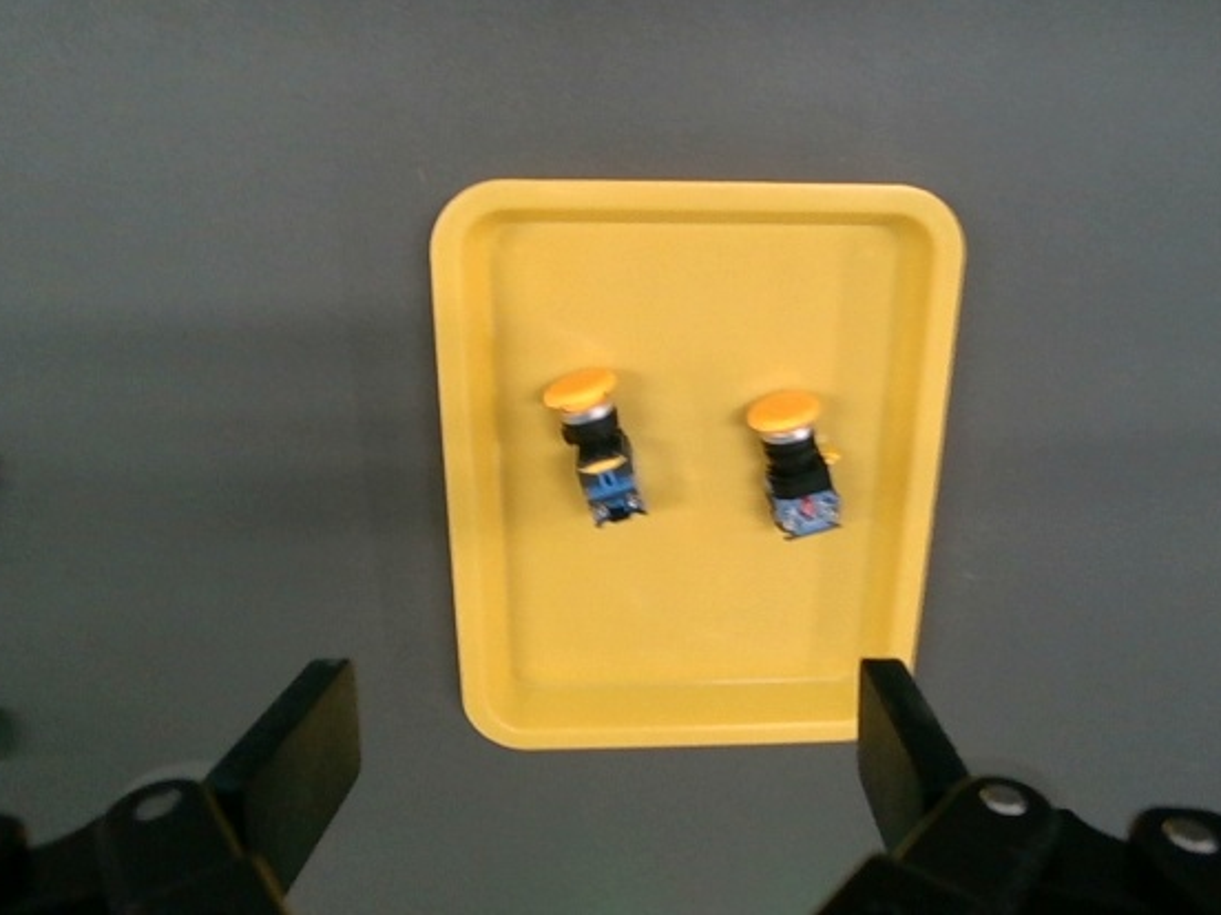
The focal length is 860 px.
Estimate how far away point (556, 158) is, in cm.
43.9
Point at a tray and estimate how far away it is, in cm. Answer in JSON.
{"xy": [700, 272], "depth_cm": 45.8}
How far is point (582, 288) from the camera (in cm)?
45.8
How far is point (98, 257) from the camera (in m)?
0.444
